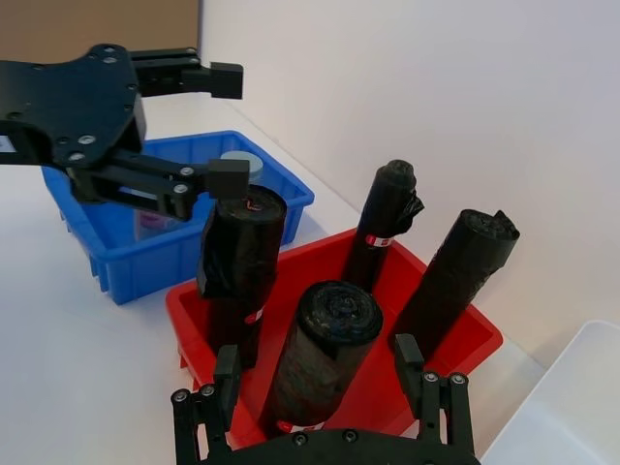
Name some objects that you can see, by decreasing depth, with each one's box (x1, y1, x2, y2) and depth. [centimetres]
- white plastic bin: [481, 322, 620, 465]; 34.9 cm
- black garbage bag roll: [342, 160, 423, 292]; 34.4 cm
- red plastic bin: [167, 231, 503, 448]; 33.8 cm
- blue plastic bin: [43, 131, 314, 304]; 33.3 cm
- black garbage bag roll: [392, 209, 520, 360]; 28.6 cm
- black garbage bag roll: [197, 185, 287, 368]; 25.1 cm
- black garbage bag roll: [261, 281, 383, 437]; 18.1 cm

